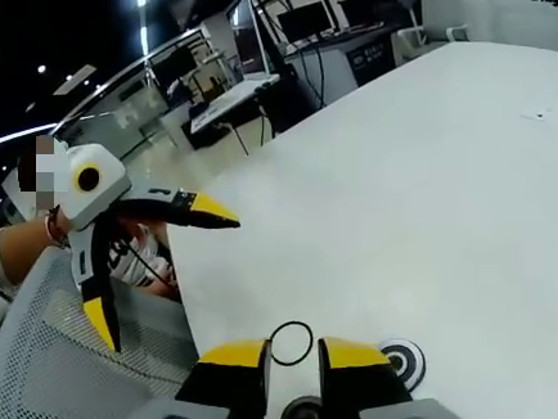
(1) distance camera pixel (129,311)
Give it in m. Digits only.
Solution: 0.265
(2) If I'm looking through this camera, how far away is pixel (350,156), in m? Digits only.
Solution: 0.415
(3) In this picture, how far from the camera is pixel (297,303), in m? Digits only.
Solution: 0.252
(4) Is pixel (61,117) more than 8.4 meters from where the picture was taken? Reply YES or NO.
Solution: NO
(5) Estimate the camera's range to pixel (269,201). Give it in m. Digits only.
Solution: 0.418
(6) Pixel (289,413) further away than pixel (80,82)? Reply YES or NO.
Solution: NO
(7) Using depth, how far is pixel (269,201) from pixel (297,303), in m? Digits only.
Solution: 0.198
